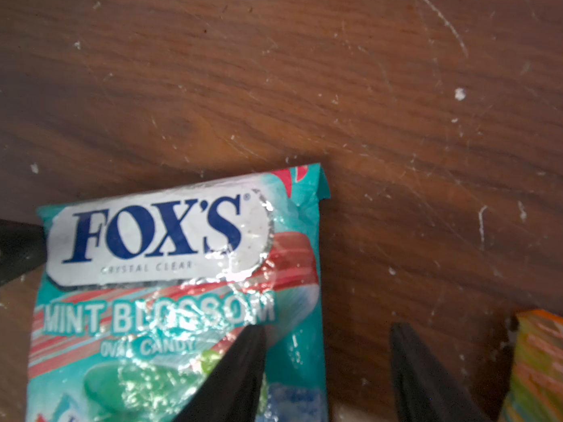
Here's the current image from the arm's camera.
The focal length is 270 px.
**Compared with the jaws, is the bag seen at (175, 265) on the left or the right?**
left

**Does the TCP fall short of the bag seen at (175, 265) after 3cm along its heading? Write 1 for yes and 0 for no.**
0

